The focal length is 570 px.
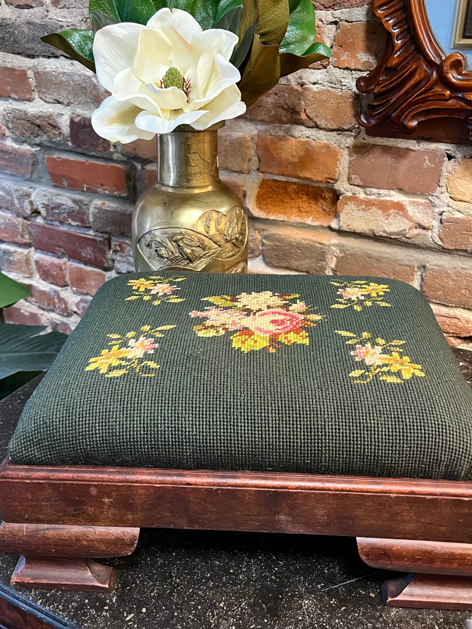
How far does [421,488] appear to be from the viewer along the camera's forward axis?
1.49ft

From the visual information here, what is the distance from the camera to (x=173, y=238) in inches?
29.6

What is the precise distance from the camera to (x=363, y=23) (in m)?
0.80

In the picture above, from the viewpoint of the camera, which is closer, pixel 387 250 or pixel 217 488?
pixel 217 488

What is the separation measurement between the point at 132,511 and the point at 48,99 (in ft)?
2.94

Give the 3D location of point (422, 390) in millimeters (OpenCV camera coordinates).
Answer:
(160, 65, 488)

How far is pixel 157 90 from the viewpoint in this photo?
65cm

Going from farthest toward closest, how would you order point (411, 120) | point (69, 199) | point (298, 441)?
point (69, 199), point (411, 120), point (298, 441)

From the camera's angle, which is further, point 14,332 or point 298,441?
point 14,332

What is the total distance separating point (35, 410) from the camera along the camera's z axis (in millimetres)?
490

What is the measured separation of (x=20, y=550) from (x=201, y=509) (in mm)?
169

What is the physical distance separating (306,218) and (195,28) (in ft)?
1.26

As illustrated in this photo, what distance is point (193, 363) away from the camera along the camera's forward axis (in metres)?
0.52

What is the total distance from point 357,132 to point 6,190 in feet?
2.57

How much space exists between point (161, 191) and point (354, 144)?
322 mm

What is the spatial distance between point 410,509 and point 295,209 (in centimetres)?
60

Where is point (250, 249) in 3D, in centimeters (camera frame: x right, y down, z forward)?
(3, -12, 103)

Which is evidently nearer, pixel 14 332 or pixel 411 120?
pixel 411 120

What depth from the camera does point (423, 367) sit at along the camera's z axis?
0.52 meters

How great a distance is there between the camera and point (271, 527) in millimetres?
487

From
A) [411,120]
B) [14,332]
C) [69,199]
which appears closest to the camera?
[411,120]

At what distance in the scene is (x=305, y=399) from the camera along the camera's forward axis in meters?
0.48

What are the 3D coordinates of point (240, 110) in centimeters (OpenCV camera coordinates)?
(1, -24, 67)
